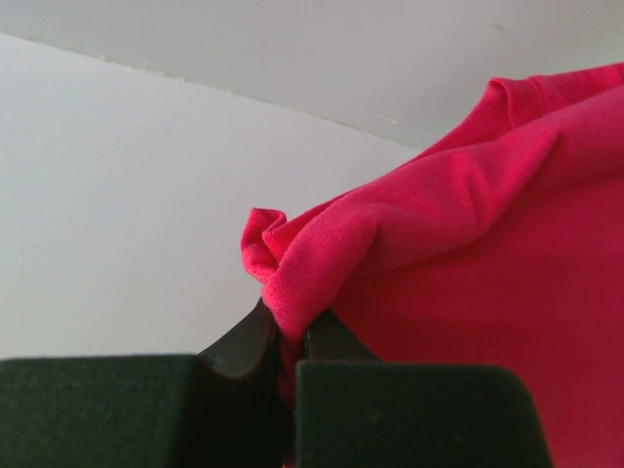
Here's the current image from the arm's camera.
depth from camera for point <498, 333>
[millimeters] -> approx. 162 mm
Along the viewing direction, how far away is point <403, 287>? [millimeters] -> approx. 154 mm
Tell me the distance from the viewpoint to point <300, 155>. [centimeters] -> approx. 46.0 cm
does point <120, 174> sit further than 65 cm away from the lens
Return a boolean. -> false
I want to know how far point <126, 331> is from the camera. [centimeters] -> approx. 36.5 cm
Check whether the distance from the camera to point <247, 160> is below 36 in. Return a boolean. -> true
